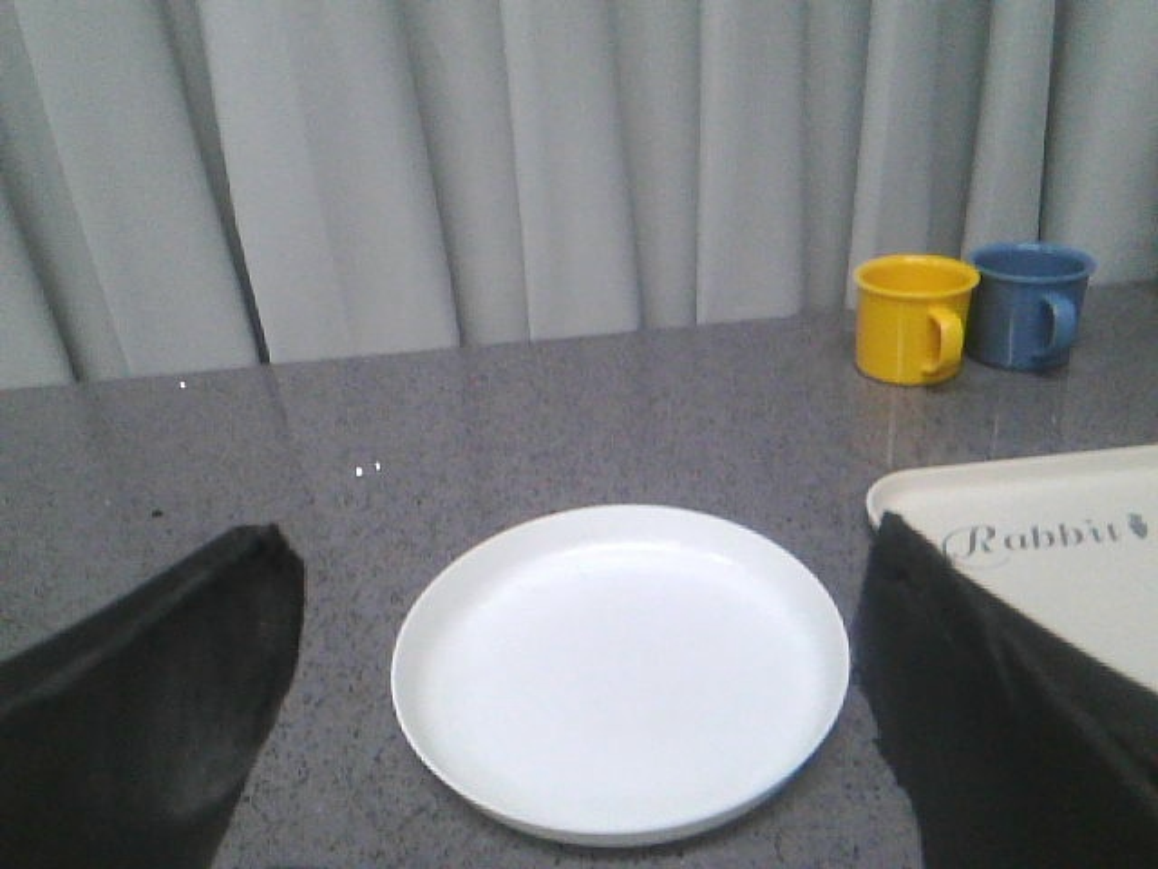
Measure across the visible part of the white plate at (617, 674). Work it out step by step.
True size ≈ 18.2 cm
Edges: (391, 675), (847, 675)
Size in the image = 847 − 391 = 456 px
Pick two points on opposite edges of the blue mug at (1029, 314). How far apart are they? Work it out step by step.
True size ≈ 9.1 cm
Edges: (1027, 370), (1033, 244)
Size in the image = √((1033 − 1027)² + (370 − 244)²) = 126 px
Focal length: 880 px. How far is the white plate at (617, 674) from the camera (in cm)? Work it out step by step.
Distance = focal length × true size ÷ size in the image = 880 × 18.2 ÷ 456 = 35.1 cm
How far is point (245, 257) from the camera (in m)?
0.67
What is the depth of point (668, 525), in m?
0.45
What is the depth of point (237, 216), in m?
0.65
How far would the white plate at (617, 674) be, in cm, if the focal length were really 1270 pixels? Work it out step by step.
Distance = focal length × true size ÷ size in the image = 1270 × 18.2 ÷ 456 = 50.7 cm
